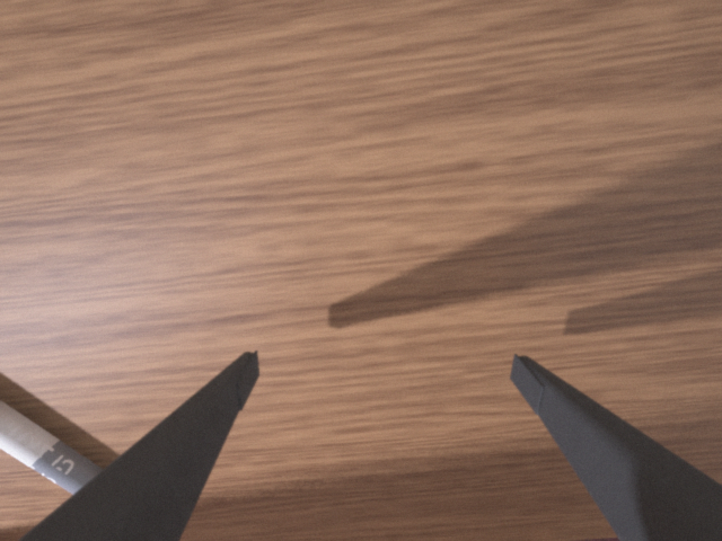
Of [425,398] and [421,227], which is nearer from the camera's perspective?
[421,227]

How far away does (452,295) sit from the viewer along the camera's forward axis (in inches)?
4.88

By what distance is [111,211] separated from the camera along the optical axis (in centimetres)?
11.6

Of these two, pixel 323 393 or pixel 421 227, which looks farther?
pixel 323 393

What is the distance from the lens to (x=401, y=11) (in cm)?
9.7

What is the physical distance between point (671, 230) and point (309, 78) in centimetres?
14.1

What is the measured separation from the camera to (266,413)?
141 mm

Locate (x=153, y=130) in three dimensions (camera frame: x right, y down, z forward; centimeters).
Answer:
(-7.1, -4.8, 10.8)

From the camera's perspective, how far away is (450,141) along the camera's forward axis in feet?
0.354

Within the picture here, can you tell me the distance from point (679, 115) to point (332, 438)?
181 millimetres

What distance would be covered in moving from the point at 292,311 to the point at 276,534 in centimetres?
12.7

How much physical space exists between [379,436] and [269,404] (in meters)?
0.053

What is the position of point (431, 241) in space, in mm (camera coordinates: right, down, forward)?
(27, -11, 118)

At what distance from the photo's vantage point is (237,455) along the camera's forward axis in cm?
14.8

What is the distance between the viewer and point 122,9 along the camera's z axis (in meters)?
0.098

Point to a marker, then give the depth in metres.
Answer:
[44,451], 0.137 metres

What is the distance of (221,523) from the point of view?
0.161 meters
